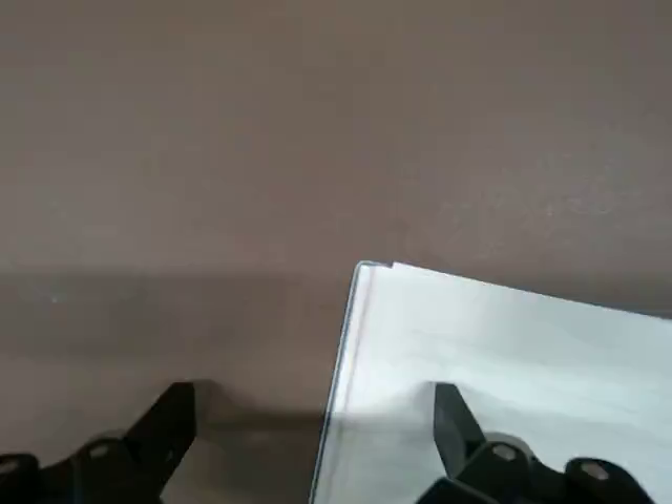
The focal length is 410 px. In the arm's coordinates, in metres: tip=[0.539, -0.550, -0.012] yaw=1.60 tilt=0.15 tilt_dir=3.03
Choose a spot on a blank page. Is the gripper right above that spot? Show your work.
Blank page: at (568, 377)
Going straight down, the gripper lands at: (316, 389)
Error right in the image ≈ 0.087 m
Error up in the image ≈ 0.008 m
Image right, in the arm's axes = (cos(yaw), sin(yaw)) = (cos(1.60), sin(1.60)) = (-0.029, 1.000)
Image up, in the arm's axes = (-sin(yaw), cos(yaw)) = (-1.000, -0.029)
Move = error right * image right + error up * image up = 0.087 * (-0.029, 1.000) + 0.008 * (-1.000, -0.029) = (-0.011, 0.087) m
New position = tip + move = (0.539, -0.550) + (-0.011, 0.087) = (0.528, -0.463) m
Distance to move = sqrt((-0.011)^2 + 0.087^2) = 0.088 m
Lined up (within 0.02 m)? 0.088 >= 0.02, so no
